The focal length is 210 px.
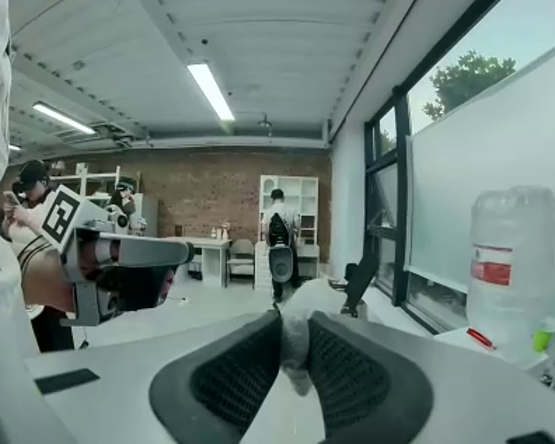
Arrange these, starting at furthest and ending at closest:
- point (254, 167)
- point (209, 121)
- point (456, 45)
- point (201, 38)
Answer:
point (254, 167), point (209, 121), point (201, 38), point (456, 45)

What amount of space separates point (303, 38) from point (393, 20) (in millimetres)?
862

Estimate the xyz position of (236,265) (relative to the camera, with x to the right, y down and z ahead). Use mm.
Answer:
(-735, 774, 3713)

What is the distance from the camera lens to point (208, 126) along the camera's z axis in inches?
143.91

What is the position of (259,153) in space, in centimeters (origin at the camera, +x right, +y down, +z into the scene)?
(-34.0, -129.1, 385.3)

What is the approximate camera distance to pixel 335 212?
3394 mm

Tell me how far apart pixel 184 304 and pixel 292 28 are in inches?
131.77

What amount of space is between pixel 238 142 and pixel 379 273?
3089 mm

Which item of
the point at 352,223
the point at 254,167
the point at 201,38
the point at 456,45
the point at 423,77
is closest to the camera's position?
the point at 456,45

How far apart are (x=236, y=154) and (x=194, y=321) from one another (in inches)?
114.74

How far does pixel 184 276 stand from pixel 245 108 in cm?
306.7

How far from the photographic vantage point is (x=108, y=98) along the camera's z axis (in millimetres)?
2458

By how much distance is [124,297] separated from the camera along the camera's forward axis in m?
0.233

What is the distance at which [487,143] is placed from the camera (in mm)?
843

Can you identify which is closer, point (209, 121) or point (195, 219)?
point (209, 121)

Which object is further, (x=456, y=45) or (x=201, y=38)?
(x=201, y=38)

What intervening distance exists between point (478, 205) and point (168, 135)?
4.657 m

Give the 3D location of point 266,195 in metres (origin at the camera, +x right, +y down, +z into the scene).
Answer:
(-0.185, -0.461, 3.646)

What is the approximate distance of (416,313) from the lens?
1.553 metres

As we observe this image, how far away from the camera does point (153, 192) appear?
3934 millimetres

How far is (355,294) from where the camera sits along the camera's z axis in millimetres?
1371

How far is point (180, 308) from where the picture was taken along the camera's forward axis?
8.199ft

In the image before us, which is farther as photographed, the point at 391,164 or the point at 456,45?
the point at 391,164
